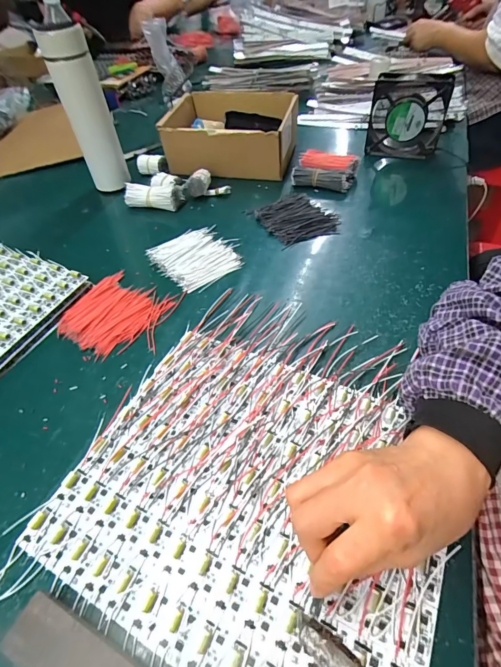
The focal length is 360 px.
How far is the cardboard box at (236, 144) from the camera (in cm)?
66.0
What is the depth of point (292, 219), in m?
0.534
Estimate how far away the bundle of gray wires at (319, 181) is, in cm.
59.3
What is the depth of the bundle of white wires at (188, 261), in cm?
50.3
